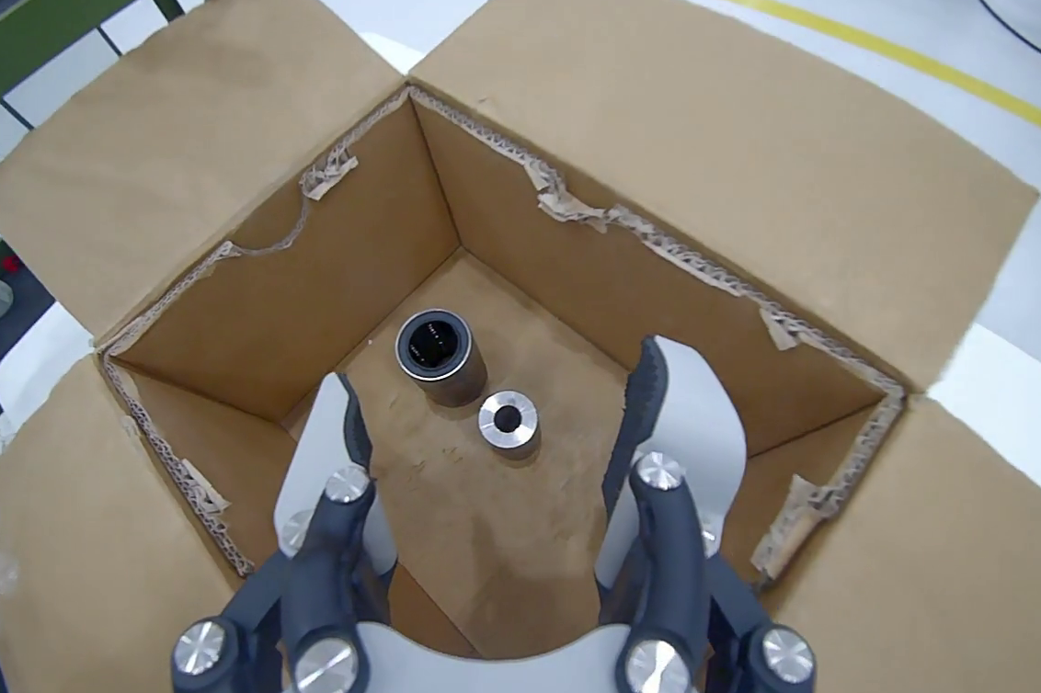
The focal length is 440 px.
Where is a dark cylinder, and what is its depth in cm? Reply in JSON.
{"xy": [435, 347], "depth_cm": 30.9}
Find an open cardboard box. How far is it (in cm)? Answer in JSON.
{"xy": [692, 143], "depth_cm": 19.9}
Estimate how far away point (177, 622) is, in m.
0.161
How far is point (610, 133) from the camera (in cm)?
21.0
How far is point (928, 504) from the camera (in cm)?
14.3
